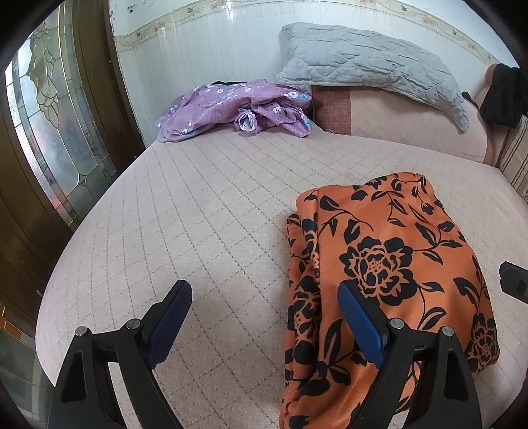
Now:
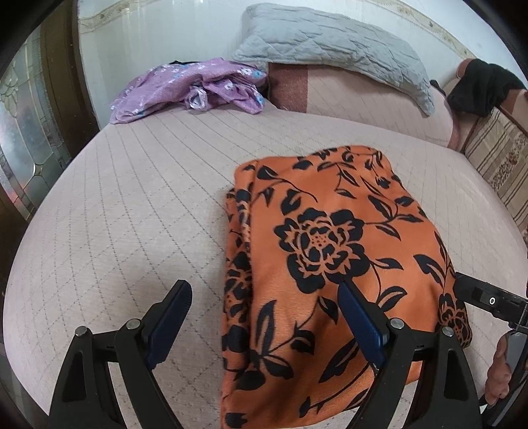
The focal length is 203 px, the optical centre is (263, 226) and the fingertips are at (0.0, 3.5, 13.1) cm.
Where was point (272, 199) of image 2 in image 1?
[336, 229]
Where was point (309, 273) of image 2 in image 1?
[367, 296]
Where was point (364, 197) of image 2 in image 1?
[412, 225]
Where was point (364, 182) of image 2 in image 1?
[411, 210]
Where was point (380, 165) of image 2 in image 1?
[425, 191]
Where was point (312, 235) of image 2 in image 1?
[369, 261]
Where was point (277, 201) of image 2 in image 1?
[340, 231]
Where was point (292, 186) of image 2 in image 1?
[352, 216]
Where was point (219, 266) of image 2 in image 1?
[281, 287]
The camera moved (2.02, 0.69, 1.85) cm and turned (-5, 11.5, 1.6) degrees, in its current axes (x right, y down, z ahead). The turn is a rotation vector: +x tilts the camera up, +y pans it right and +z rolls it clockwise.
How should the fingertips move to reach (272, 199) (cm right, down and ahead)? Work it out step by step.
Match in image 1: (336, 229)
Lens distortion: too large to triangulate
Depth ~ 14.6 cm
Right of the camera = (x - centre x) * depth / focal length = (272 - 263) * 14.6 / 203 = 0.6 cm
Down from the camera = (y - centre y) * depth / focal length = (199 - 226) * 14.6 / 203 = -1.9 cm
From the fingertips = (right, down, depth) - fingertips = (0.6, -1.9, 14.6) - (0.0, 3.5, 13.1) = (0.6, -5.4, 1.5) cm
Between the fingers? no
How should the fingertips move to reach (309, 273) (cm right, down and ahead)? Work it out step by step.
Match in image 1: (367, 296)
Lens distortion: too large to triangulate
Depth ~ 12.8 cm
Right of the camera ~ 3.0 cm
Down from the camera ~ 3.1 cm
From the fingertips = (right, down, depth) - fingertips = (3.0, 3.1, 12.8) - (0.0, 3.5, 13.1) = (3.0, -0.4, -0.3) cm
Between the fingers? maybe
